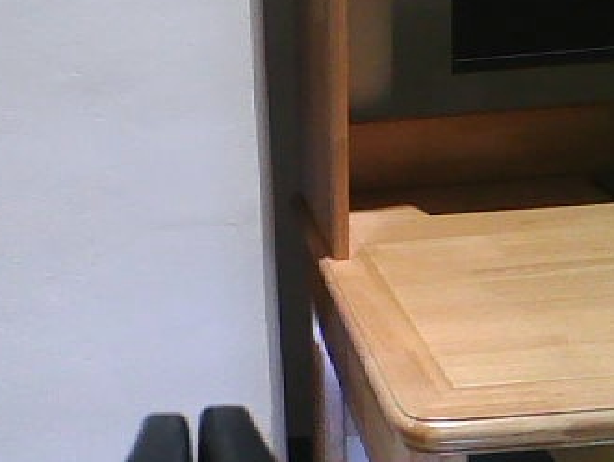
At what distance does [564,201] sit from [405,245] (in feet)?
0.706

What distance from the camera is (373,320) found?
73.7cm

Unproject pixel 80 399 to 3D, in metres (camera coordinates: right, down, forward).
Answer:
(-0.219, 0.165, 0.876)

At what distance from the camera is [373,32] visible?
1.071 metres

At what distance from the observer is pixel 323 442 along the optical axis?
1016 mm

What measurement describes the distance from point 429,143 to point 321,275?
28.2 centimetres

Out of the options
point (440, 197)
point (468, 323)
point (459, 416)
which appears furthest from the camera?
point (440, 197)

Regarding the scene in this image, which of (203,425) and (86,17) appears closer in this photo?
(203,425)

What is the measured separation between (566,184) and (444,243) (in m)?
0.236

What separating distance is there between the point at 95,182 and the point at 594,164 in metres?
0.591

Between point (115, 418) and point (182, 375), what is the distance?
0.080 m

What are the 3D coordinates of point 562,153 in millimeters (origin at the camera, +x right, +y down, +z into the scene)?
(287, -88, 1099)

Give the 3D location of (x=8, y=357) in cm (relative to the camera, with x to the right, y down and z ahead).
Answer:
(-28.3, 12.1, 85.1)

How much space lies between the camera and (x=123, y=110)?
0.794 meters

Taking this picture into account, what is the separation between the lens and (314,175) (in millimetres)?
932

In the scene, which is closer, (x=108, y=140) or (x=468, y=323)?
(x=468, y=323)

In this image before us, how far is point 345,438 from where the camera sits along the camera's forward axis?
941 mm

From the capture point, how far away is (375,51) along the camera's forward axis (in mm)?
1078

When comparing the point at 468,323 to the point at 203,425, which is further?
the point at 468,323

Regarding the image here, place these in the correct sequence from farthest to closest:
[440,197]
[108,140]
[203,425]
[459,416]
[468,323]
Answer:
1. [440,197]
2. [108,140]
3. [468,323]
4. [459,416]
5. [203,425]

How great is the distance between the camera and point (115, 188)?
81.5cm

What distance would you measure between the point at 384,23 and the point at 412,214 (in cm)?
23.1

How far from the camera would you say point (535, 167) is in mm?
1100
